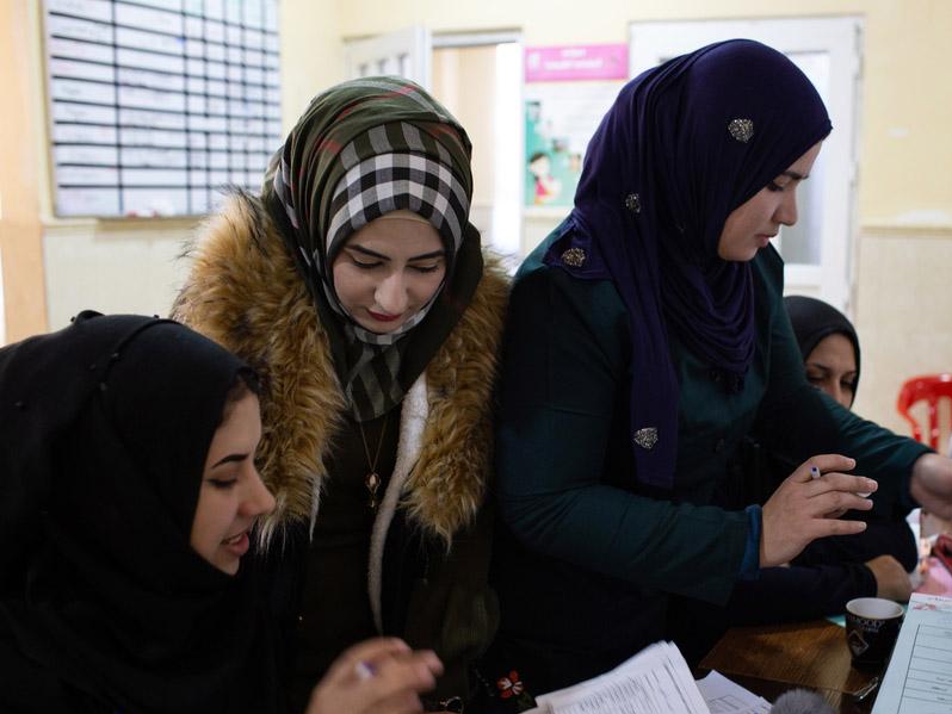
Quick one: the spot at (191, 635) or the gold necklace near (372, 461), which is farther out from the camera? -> The gold necklace near (372, 461)
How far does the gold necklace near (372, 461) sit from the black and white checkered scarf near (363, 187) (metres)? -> 0.3 m
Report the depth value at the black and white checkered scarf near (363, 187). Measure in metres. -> 1.9 m
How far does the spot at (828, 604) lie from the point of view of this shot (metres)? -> 2.1 m
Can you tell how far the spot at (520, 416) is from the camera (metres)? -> 1.9 m
